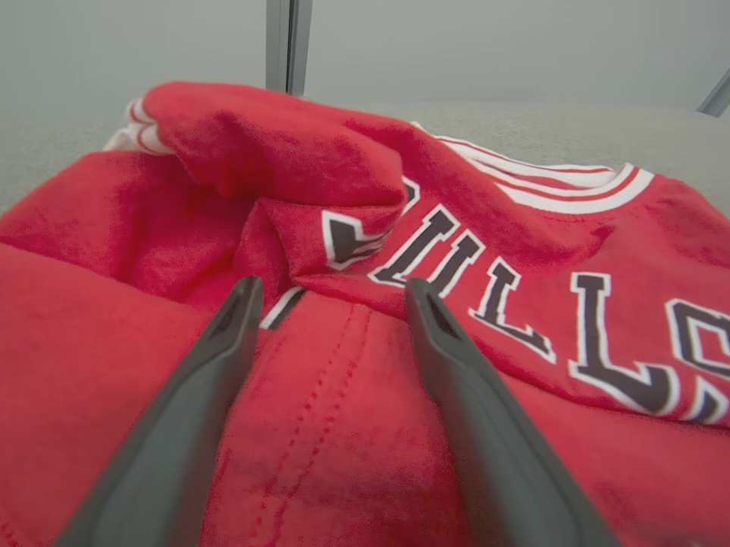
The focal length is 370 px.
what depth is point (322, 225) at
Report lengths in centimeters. 10.4 centimeters
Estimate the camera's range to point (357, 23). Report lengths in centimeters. 52.6 centimeters
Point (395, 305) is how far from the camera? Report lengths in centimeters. 11.2 centimeters
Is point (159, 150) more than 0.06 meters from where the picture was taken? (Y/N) Y
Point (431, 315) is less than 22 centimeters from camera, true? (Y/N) Y
